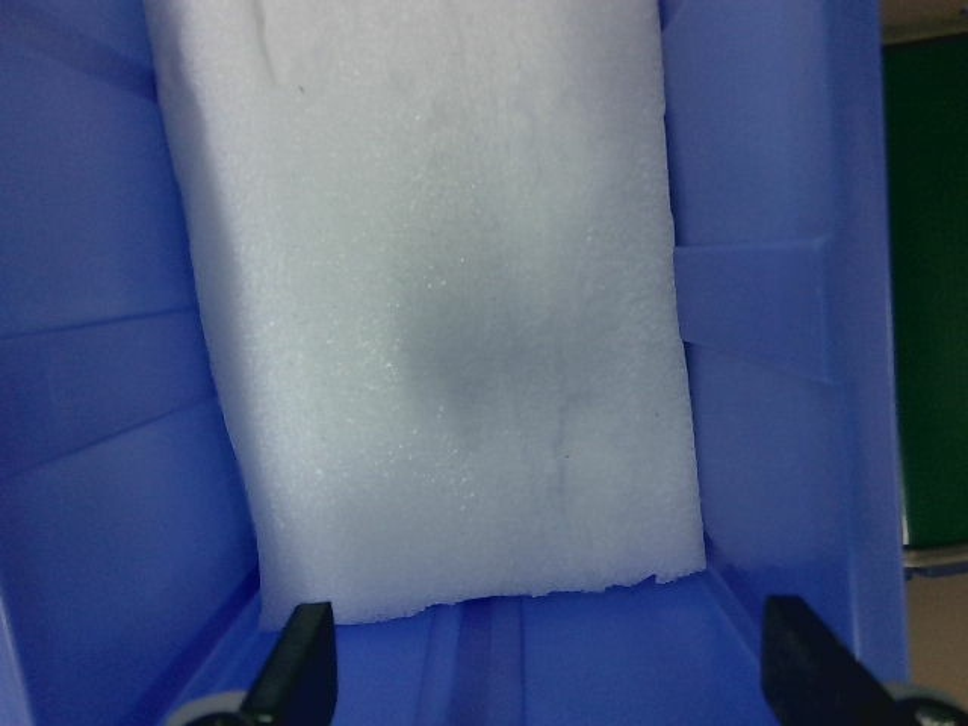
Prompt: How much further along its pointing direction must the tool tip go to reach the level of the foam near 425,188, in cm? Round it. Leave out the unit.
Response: 9

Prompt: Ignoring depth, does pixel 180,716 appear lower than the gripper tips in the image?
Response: yes

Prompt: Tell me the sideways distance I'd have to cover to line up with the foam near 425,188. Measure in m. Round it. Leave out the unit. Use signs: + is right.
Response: -0.03

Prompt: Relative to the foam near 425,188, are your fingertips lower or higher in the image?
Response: lower

